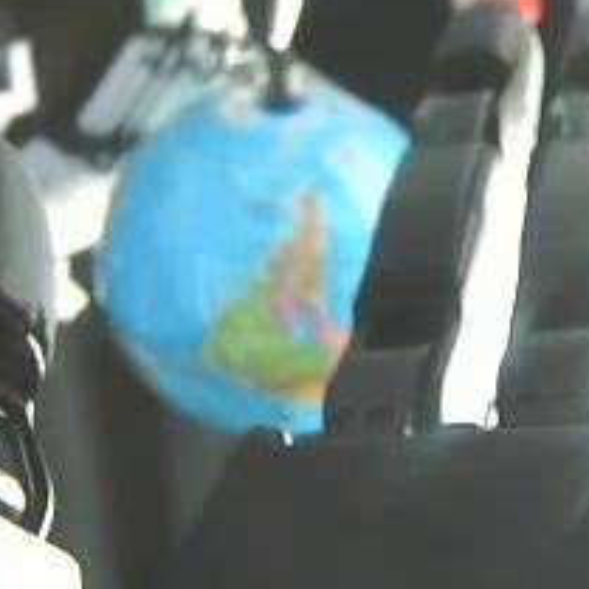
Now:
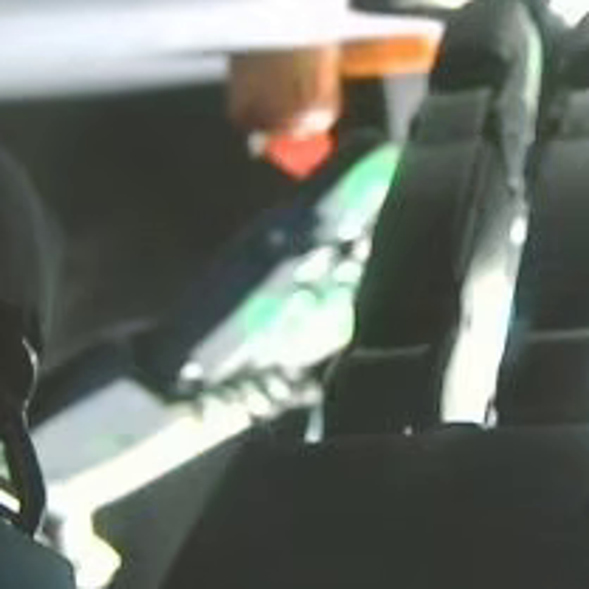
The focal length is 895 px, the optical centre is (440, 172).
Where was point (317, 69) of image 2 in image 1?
out of view
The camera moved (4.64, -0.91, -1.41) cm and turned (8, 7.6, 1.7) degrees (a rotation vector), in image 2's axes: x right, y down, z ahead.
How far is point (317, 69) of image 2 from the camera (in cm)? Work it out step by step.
Same point in image 1: out of view, so can't triangulate
Depth by eye ≈ 46.9 cm
